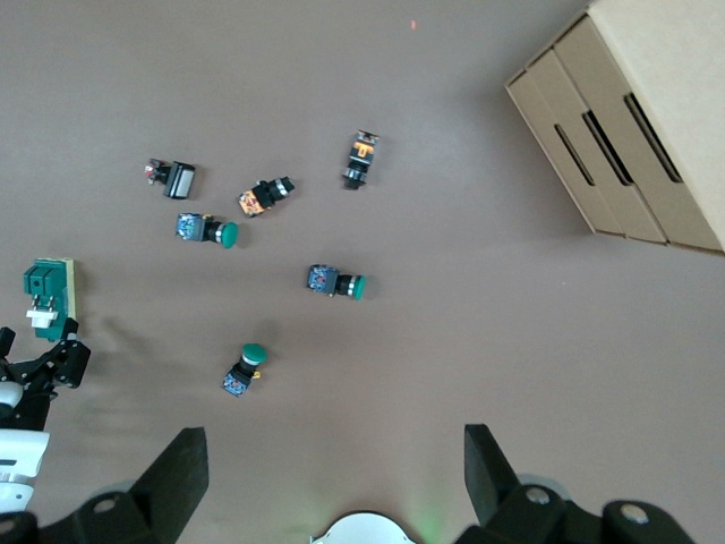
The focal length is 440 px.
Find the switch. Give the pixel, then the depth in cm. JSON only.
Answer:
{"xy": [48, 297], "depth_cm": 62.8}

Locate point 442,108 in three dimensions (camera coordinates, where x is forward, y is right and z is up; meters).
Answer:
(0.598, 0.105, 0.226)

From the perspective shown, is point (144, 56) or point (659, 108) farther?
point (144, 56)

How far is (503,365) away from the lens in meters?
0.659

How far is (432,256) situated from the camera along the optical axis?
63.5cm

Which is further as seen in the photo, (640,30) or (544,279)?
(544,279)

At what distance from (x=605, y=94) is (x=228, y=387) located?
595mm

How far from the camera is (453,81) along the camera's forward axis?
23.25 inches

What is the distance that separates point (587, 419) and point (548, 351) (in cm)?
12.8

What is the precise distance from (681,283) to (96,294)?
0.867 m

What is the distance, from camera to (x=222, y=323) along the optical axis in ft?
2.187

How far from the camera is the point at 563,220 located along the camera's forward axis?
2.023ft

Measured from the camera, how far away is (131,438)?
27.89 inches

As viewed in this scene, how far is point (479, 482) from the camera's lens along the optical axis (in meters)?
0.129

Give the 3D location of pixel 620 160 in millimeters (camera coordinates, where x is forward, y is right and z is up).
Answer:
(437, 256, 114)

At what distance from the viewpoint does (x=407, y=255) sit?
0.636 m

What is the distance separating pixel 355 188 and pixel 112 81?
373 mm

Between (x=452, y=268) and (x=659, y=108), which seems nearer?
(x=659, y=108)
